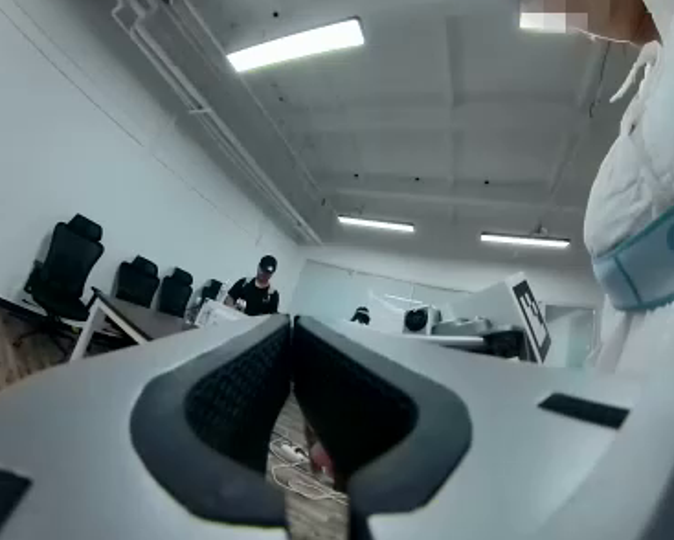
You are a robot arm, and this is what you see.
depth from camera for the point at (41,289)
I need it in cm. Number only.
154.1
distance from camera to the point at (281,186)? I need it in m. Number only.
4.428
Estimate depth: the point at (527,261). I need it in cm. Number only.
469.8
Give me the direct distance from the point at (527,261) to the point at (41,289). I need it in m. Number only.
6.526
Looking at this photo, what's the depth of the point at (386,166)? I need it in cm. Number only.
432.0
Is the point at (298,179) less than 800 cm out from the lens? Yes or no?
Yes
